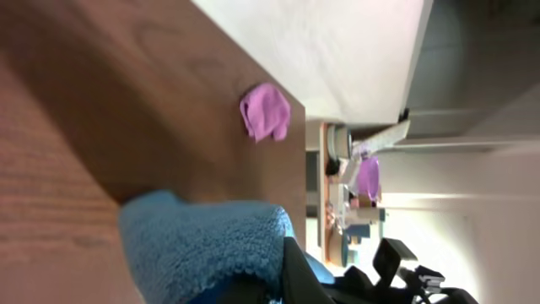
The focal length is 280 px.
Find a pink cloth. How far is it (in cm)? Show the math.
Pixel: (265, 106)
Endpoints: (263, 83), (266, 136)
Size in pixels = sqrt((266 - 263)^2 + (136 - 83)^2) = 53 px
True size: about 12.4 cm
Distance from the camera = focal length * true size / size in pixels = 280 * 12.4 / 53 = 65.5 cm
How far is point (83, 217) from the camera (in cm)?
26.6
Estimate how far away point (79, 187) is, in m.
0.264
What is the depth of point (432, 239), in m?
2.689
